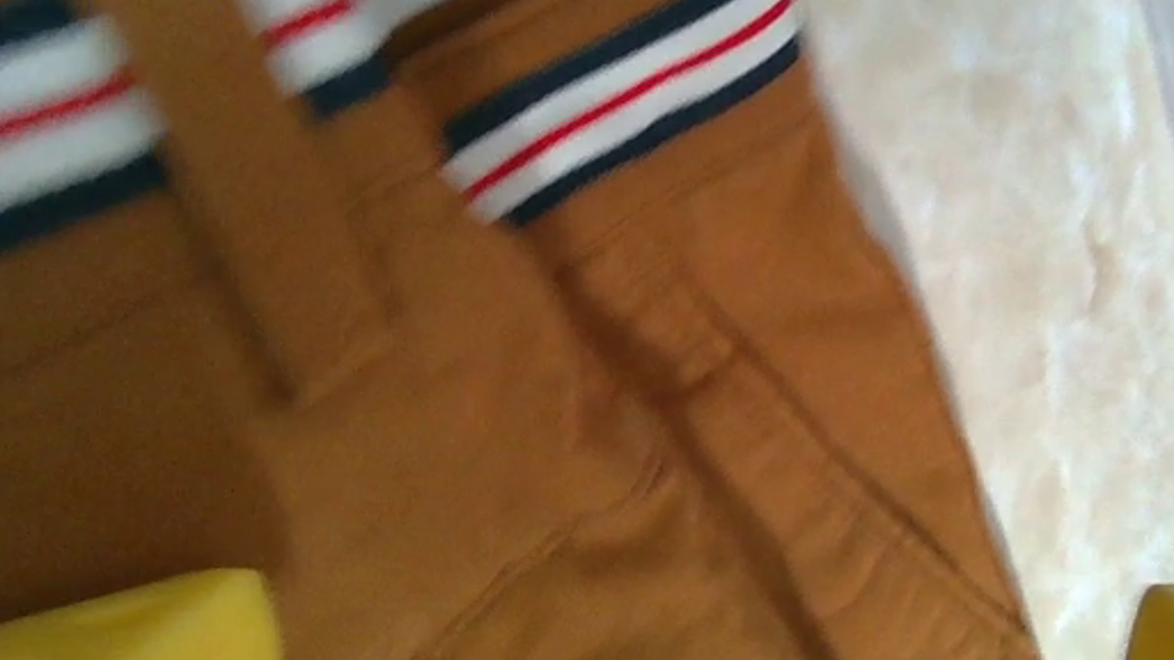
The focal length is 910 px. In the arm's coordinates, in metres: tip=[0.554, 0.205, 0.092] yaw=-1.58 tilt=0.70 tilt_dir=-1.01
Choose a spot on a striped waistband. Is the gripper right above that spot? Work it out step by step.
Striped waistband: pixel (617, 81)
Where the gripper would land: (457, 463)
Gap right in the picture ≈ 0.014 m
Gap up in the picture ≈ 0.061 m
Picture right, in the arm's axes = (cos(yaw), sin(yaw)) = (cos(-1.58), sin(-1.58)) = (-0.009, -1.000)
Picture up, in the arm's axes = (-sin(yaw), cos(yaw)) = (1.000, -0.009)
Move = gap right * picture right + gap up * picture up = 0.014 * (-0.009, -1.000) + 0.061 * (1.000, -0.009) = (0.061, -0.015) m
Goal = tip + move = (0.554, 0.205) + (0.061, -0.015) = (0.615, 0.190) m
Distance to move = sqrt(0.061^2 + (-0.015)^2) = 0.063 m
Lined up (within 0.02 m)? 0.063 >= 0.02, so no
